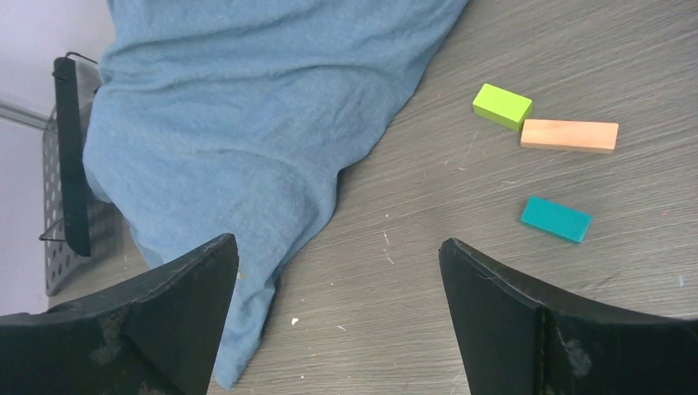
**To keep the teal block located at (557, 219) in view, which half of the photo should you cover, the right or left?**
left

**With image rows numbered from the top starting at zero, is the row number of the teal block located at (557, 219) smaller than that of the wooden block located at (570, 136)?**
no

